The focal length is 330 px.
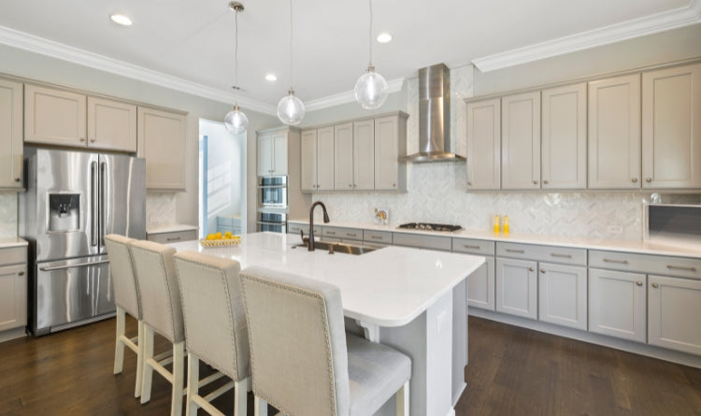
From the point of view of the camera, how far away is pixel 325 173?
500 centimetres

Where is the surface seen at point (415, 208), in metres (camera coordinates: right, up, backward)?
(0.88, -0.01, -4.43)

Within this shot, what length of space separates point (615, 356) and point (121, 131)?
5262 millimetres

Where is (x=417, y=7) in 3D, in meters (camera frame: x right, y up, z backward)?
(0.55, 1.66, -2.69)

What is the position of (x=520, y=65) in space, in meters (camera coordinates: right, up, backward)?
(1.87, 1.57, -3.59)

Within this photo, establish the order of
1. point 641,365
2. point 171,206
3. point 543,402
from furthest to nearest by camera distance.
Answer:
point 171,206 → point 641,365 → point 543,402

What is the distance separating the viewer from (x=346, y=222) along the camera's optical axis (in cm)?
501

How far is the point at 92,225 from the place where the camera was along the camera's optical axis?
324 centimetres

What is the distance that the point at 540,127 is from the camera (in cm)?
325

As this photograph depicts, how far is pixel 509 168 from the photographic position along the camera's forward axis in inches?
135

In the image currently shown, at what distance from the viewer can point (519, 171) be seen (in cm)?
338

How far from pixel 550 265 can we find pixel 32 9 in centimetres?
502

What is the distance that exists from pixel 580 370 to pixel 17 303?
4733 millimetres

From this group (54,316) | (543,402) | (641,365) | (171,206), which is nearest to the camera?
(543,402)

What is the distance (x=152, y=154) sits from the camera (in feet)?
12.9

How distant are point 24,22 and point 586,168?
532 centimetres

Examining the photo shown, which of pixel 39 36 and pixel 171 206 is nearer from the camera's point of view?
pixel 39 36

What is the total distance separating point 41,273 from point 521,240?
14.6 feet

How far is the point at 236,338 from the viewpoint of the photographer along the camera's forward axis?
140 cm

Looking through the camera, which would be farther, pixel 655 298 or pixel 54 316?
pixel 54 316

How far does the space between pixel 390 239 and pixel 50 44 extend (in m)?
4.17

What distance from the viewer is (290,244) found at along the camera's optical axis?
8.77 ft
